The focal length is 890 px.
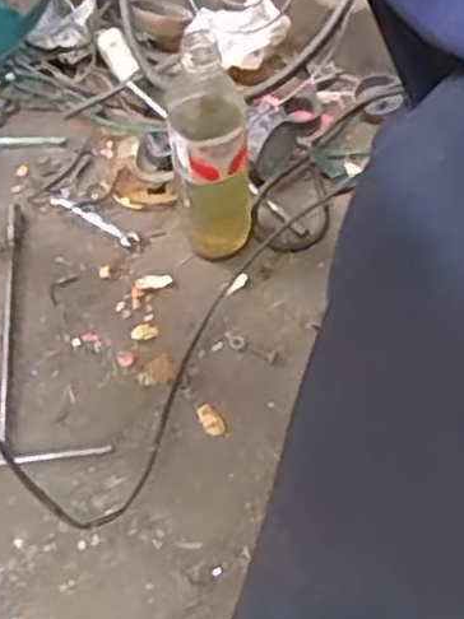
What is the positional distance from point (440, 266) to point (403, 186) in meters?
0.020

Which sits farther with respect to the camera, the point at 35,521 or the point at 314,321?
the point at 314,321

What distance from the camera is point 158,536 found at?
690 millimetres

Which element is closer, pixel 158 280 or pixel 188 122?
pixel 188 122

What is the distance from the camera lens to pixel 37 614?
65.7 centimetres

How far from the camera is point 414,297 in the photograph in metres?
0.197

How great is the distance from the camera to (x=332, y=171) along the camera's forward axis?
933 millimetres

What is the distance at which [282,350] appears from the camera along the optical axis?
791 millimetres

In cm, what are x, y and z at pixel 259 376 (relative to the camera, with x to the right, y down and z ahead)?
(2.4, 5.9, 77.6)

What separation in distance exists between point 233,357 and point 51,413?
167 mm

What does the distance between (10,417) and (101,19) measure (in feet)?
1.674

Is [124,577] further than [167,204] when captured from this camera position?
No

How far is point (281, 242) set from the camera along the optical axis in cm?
86.5

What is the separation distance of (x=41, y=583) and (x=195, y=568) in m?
0.119

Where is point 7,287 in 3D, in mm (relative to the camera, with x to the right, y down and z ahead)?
(-217, -21, 856)

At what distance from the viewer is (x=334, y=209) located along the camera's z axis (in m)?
0.889

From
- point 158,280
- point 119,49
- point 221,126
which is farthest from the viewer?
point 119,49

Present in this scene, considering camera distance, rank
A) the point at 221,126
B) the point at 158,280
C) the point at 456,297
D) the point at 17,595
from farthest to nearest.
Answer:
the point at 158,280 > the point at 221,126 > the point at 17,595 > the point at 456,297

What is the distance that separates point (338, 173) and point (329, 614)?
674 millimetres

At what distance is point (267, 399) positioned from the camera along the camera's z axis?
2.487 ft

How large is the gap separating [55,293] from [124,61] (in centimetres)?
32.6

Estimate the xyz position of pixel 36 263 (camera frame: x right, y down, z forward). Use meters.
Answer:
(-0.195, -0.046, 0.883)

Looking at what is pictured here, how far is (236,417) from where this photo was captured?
750mm
